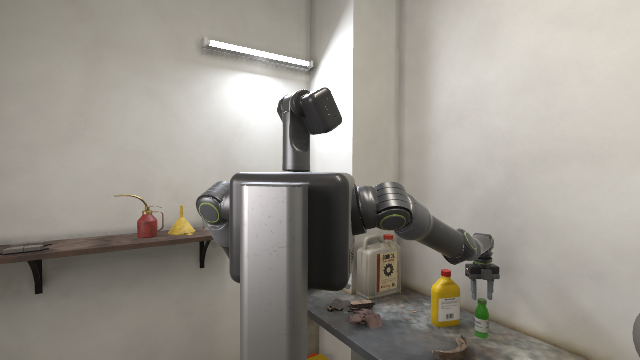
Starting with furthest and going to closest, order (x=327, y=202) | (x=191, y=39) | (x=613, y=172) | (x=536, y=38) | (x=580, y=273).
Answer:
1. (x=191, y=39)
2. (x=536, y=38)
3. (x=580, y=273)
4. (x=613, y=172)
5. (x=327, y=202)

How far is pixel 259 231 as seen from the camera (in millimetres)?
626

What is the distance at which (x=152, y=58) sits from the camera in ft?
4.874

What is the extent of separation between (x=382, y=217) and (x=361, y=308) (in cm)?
77.3

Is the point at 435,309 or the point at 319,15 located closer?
the point at 435,309

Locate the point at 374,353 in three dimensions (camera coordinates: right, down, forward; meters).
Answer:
(0.190, 0.606, 1.122)

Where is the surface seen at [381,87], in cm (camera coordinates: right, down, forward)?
(32.9, -49.5, 171.8)

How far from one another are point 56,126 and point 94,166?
0.203m

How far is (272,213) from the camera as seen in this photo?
24.40 inches

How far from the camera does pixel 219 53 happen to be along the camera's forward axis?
5.398 feet

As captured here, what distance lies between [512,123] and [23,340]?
212.5 centimetres

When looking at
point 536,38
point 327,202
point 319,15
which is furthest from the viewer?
point 319,15

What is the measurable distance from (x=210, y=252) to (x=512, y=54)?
5.378 feet

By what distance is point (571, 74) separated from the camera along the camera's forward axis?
1.124m

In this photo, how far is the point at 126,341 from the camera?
146.0cm

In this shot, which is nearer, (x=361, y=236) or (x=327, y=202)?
(x=327, y=202)

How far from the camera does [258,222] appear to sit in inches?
24.65

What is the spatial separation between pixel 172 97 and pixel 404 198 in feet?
4.142

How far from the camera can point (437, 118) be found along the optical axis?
1.584 metres

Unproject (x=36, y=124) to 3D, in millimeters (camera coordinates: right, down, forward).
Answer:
(-1121, -219, 1270)

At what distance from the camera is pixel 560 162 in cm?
115.5

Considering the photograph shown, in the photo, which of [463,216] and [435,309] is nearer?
[435,309]

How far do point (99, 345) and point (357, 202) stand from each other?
4.589 feet
